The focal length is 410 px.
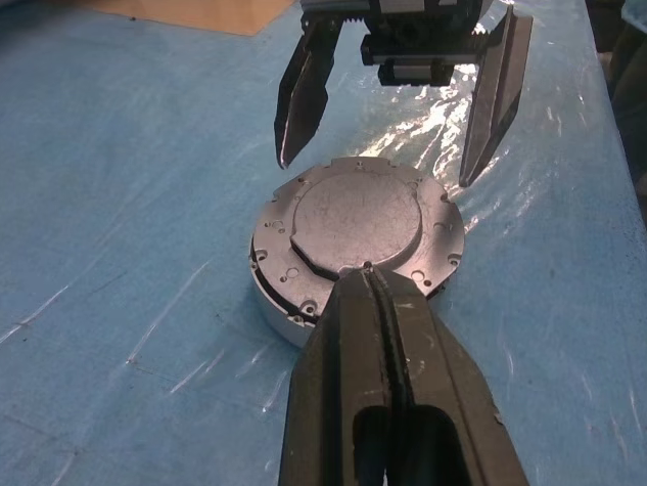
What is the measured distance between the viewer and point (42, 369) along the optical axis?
18.3 cm

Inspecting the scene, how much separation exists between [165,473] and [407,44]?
0.212 m

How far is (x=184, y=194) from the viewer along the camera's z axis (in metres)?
0.259

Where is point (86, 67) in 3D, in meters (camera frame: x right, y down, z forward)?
(-0.226, -0.168, 0.381)

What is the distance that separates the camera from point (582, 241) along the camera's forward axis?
0.756ft

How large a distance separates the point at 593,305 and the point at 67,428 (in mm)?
249

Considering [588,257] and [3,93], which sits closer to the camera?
[588,257]

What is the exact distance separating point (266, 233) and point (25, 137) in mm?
250

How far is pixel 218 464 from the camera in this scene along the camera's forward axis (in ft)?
0.512

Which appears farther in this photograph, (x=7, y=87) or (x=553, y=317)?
(x=7, y=87)

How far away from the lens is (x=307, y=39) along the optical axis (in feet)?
0.604

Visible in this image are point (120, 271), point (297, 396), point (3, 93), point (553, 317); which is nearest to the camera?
point (297, 396)

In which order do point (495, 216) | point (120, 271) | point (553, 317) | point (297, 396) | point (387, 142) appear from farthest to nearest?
point (387, 142), point (495, 216), point (120, 271), point (553, 317), point (297, 396)

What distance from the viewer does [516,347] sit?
0.186 meters

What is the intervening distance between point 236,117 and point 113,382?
216 mm

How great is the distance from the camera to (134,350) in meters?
0.188

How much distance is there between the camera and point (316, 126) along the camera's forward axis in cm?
19.7

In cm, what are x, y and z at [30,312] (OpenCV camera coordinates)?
(-15.0, 3.6, 20.3)

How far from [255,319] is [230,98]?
0.215 metres

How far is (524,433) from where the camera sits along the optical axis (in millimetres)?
160

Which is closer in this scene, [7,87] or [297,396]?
[297,396]

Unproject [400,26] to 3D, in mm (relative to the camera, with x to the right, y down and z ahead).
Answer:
(35, -100, 186)
